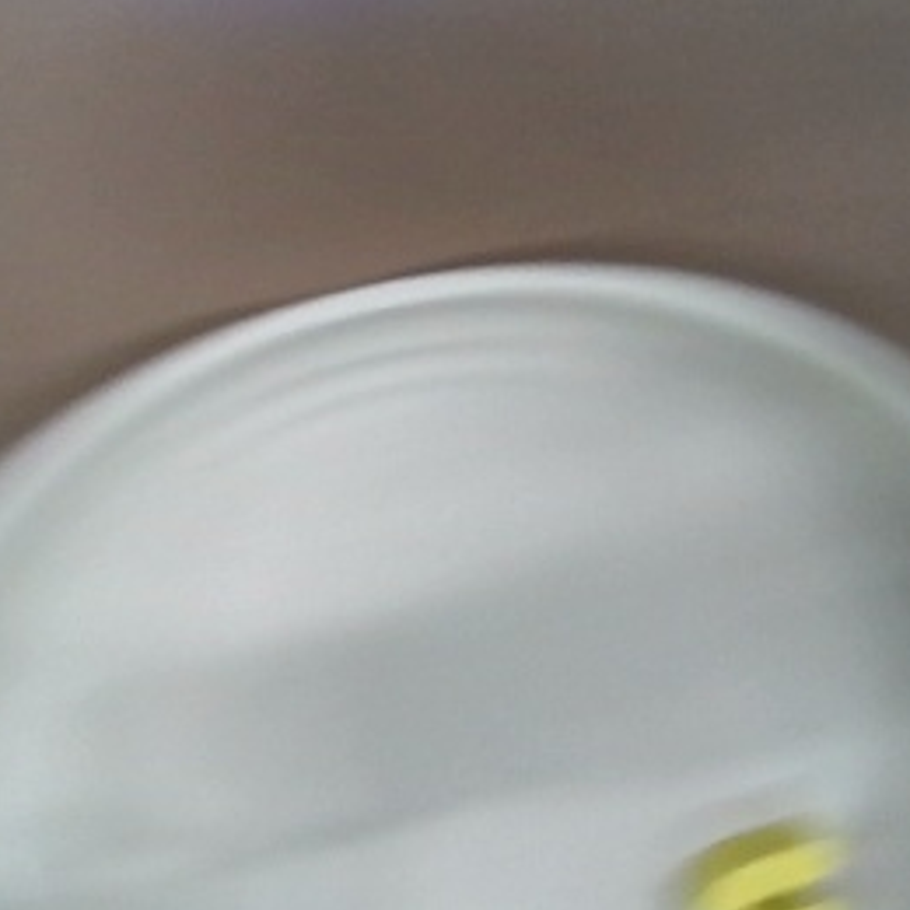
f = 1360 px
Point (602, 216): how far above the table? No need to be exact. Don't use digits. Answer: zero centimetres
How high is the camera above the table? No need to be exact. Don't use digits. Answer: nineteen centimetres
